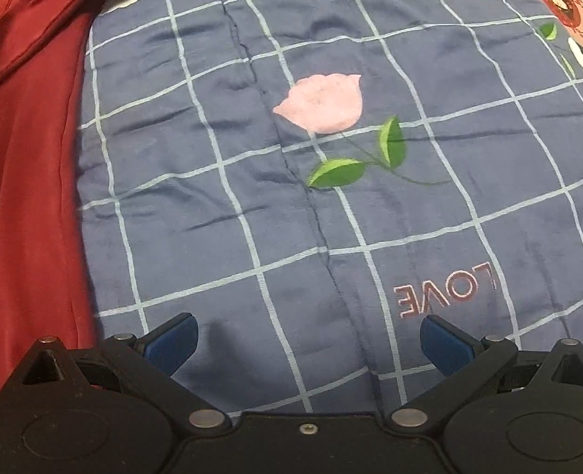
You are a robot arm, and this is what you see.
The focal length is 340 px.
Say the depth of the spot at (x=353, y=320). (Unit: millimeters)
Somewhere near 171 millimetres.
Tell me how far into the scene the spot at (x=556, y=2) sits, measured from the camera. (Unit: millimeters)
The spot at (x=556, y=2) sits about 538 millimetres away.
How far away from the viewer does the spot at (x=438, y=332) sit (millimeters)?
Depth: 110 millimetres.
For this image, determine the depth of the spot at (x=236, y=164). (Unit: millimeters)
Estimated at 192 millimetres.
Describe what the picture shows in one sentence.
An open black gripper with blue pads is over a blue fabric with light grid lines, a pink flower with green leaves and the word LOVE, with red fabric along the left side.
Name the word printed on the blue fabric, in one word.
Love
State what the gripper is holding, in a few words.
Nothing, its jaws are empty.
